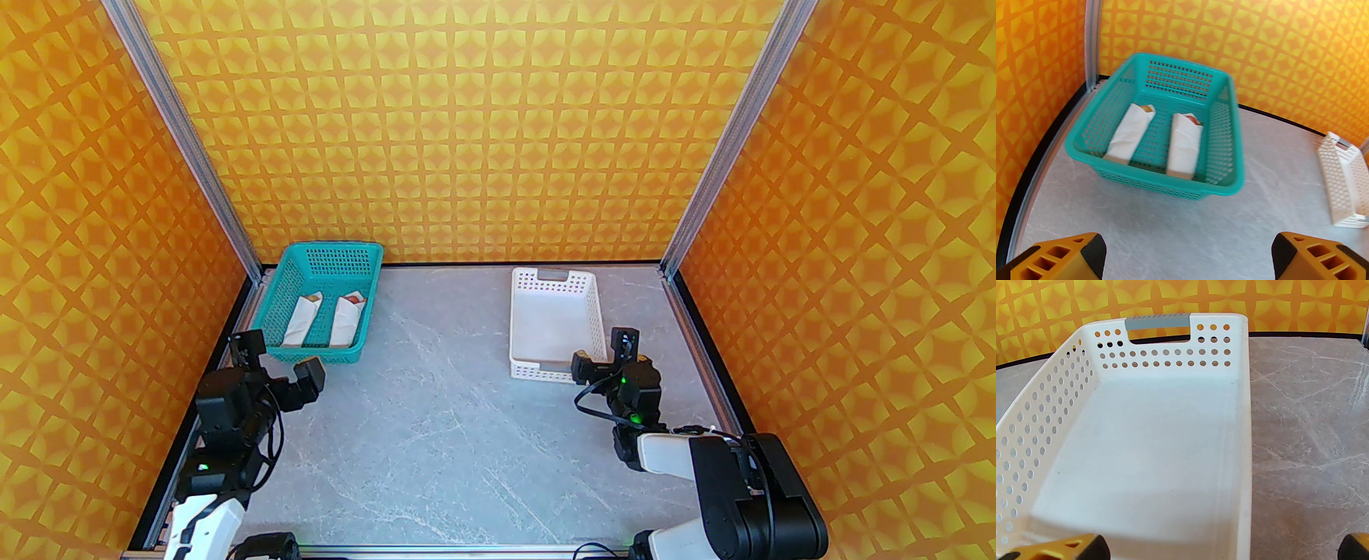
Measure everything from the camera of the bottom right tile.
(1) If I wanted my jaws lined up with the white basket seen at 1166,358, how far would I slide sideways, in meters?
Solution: Seen from the wrist camera, the white basket seen at 1166,358 is offset from the fingertips by 0.065 m to the left.
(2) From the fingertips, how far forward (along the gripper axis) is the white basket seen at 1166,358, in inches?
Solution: The approach-axis offset between the TCP and the white basket seen at 1166,358 is 10.1 in.
